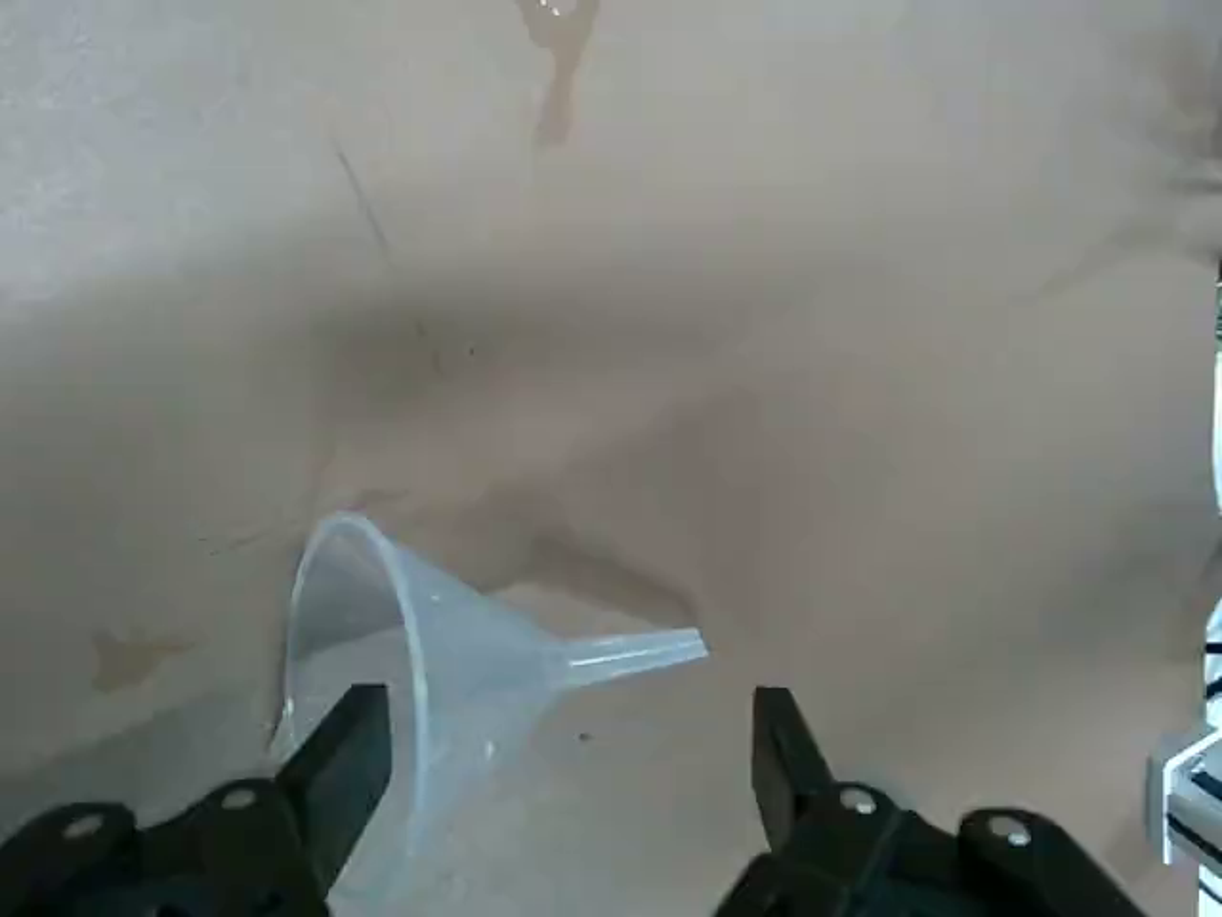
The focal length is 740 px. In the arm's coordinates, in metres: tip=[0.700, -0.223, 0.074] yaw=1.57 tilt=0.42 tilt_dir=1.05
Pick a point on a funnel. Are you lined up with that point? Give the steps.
Funnel: at (468, 669)
Going straight down, the gripper lands at: (500, 561)
Offset right in the image ≈ -0.014 m
Offset up in the image ≈ -0.022 m
Image right, in the arm's axes = (cos(yaw), sin(yaw)) = (cos(1.57), sin(1.57)) = (0.001, 1.000)
Image up, in the arm's axes = (-sin(yaw), cos(yaw)) = (-1.000, 0.001)
Move = offset right × image right + offset up × image up = -0.014 × (0.001, 1.000) + (-0.022) × (-1.000, 0.001) = (0.022, -0.014) m
Target = tip + move = (0.700, -0.223) + (0.022, -0.014) = (0.722, -0.237) m
Length of the move = √(0.022² + (-0.014)²) = 0.026 m
Lined up (within 0.02 m)? 0.026 ≥ 0.02, so no
